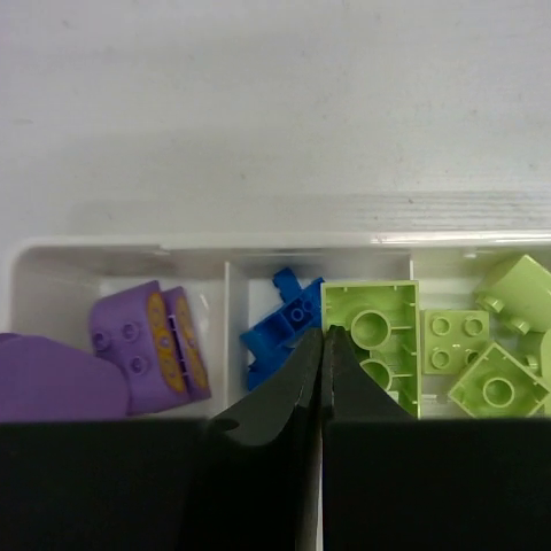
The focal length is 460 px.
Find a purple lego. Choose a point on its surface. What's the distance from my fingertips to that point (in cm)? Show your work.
Where the fingertips would meet: at (327, 337), depth ≈ 14.9 cm
Purple lego: at (127, 321), depth ≈ 21.4 cm
Forward = object depth - fingertip depth = 21.4 - 14.9 = 6.5 cm
Right of the fingertips ≈ -9.7 cm
Down from the fingertips ≈ 0.1 cm
Distance = √(forward² + right² + down²) = √(6.5² + (-9.7)² + 0.1²) = 11.7 cm
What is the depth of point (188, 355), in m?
0.236
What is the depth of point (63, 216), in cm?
27.1
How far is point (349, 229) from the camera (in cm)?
25.8
